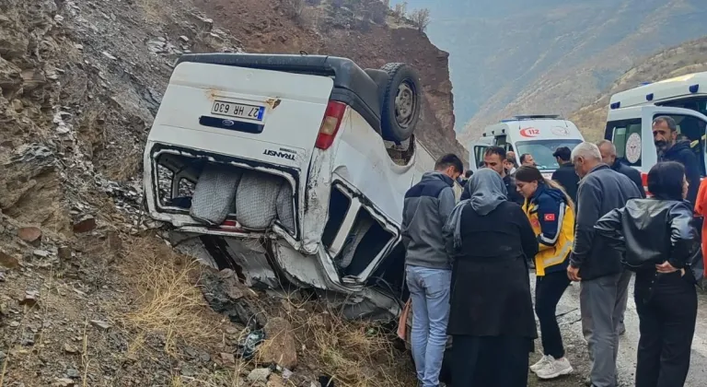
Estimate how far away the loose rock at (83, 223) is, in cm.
413.7
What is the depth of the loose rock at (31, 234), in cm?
356.1
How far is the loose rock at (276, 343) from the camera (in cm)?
363.6
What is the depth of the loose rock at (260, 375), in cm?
335.4
